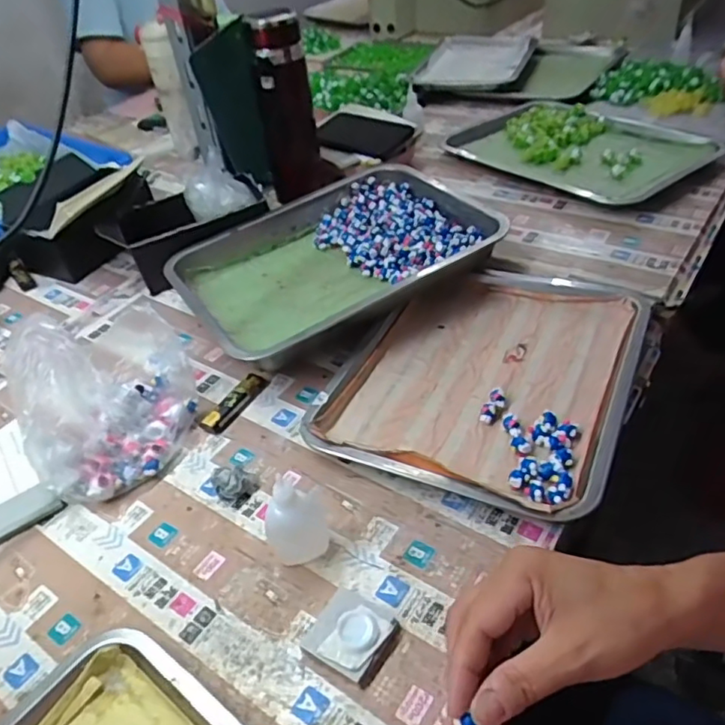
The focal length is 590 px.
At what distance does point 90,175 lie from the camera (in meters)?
0.860

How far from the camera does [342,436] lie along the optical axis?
52.5cm

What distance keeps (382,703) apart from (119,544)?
0.251 metres

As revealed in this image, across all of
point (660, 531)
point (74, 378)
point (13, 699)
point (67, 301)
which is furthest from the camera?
point (660, 531)

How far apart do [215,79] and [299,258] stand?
0.730 ft

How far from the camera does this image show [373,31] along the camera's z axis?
119.7 centimetres

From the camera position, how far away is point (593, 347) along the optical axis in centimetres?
57.7

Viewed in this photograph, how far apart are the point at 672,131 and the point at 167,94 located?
28.82 inches

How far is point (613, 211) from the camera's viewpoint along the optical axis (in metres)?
0.709

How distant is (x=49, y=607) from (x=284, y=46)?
61.8cm

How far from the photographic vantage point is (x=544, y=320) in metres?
0.620

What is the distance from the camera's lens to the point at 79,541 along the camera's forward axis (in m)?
0.480

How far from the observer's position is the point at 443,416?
0.543 m

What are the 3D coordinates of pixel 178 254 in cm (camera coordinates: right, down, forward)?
(-21.5, -12.5, 69.8)

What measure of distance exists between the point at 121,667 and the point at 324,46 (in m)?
1.189

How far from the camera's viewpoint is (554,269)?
0.651 m

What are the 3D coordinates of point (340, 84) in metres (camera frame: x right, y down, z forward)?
(-0.037, -0.461, 1.013)

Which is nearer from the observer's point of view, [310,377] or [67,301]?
[310,377]

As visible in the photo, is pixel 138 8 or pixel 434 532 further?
pixel 138 8

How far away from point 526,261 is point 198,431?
0.401m

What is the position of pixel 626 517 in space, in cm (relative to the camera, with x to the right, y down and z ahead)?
(62.9, 37.1, 137.3)

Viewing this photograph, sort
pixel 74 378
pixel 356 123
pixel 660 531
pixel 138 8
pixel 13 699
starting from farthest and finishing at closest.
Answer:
pixel 660 531
pixel 138 8
pixel 356 123
pixel 74 378
pixel 13 699

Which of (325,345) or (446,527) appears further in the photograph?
(325,345)
